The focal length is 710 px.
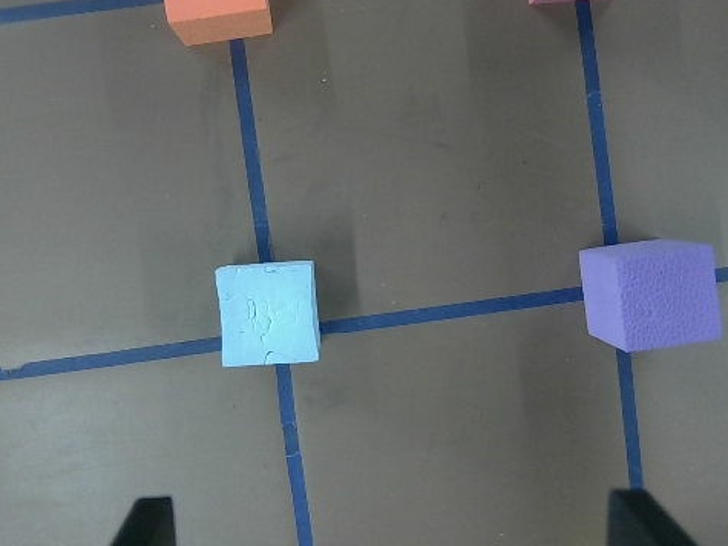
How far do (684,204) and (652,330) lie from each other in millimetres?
114

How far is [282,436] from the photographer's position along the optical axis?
495mm

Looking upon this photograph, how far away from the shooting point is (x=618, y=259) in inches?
17.32

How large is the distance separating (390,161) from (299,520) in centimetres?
25.7

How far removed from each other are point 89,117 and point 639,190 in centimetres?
37.9

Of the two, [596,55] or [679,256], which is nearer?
[679,256]

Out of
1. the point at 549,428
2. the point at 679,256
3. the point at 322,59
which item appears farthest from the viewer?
the point at 549,428

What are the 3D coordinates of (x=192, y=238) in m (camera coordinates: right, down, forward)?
(-0.117, -0.024, 0.480)

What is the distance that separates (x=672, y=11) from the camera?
1.610ft

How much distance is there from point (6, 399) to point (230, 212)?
0.654 feet

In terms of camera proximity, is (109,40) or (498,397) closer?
(109,40)

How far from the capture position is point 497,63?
0.48m

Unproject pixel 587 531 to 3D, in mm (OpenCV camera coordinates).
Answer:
(159, 183, 517)

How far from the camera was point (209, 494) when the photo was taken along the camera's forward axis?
494 millimetres

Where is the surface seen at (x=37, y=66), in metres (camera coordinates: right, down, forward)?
(-0.218, -0.138, 0.462)

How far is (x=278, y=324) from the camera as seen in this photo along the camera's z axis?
42.9cm

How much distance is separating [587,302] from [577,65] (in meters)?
0.16

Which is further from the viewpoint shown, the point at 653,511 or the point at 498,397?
the point at 498,397

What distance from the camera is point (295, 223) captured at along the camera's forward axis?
48.4 cm

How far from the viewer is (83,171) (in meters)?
0.47

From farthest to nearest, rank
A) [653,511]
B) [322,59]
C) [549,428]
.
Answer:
[549,428] > [322,59] > [653,511]

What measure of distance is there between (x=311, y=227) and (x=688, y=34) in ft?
0.95

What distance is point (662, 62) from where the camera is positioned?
19.43 inches
